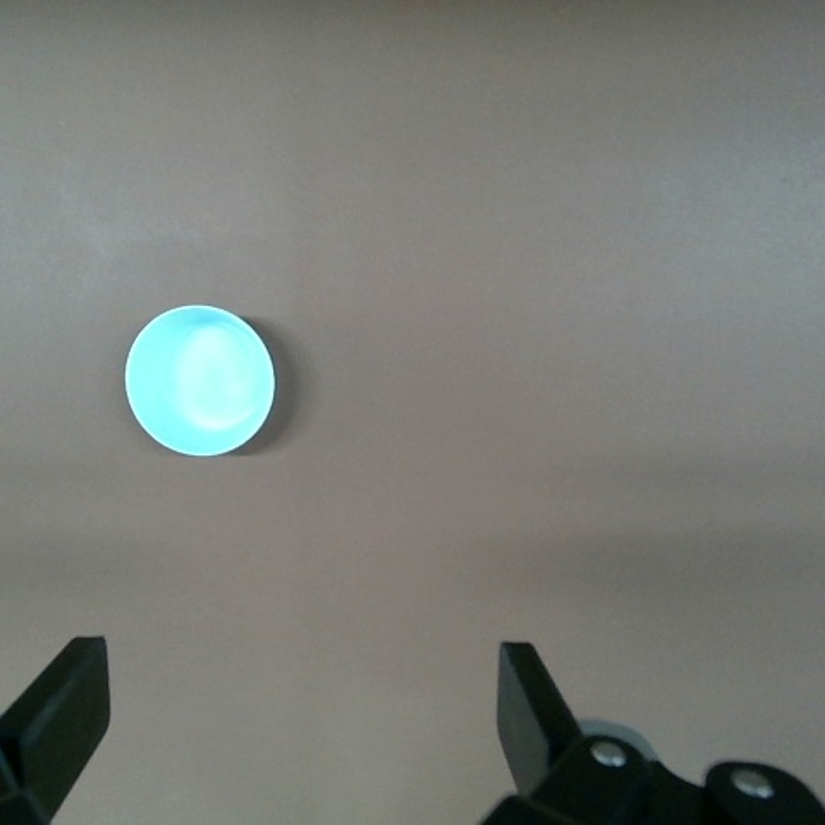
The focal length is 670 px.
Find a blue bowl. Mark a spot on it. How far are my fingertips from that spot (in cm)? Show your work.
Where the fingertips would meet: at (309, 657), depth: about 16.4 cm
Blue bowl: at (201, 382), depth: about 56.4 cm
Forward = object depth - fingertip depth = 56.4 - 16.4 = 40.0 cm
Right of the fingertips: about -11.7 cm
Down from the fingertips: about -8.8 cm
Total distance = sqrt(forward^2 + right^2 + down^2) = sqrt(40.0^2 + (-11.7)^2 + (-8.8)^2) = 42.6 cm
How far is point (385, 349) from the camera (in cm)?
55.3
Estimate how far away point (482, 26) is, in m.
0.513
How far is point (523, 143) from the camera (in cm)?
52.3
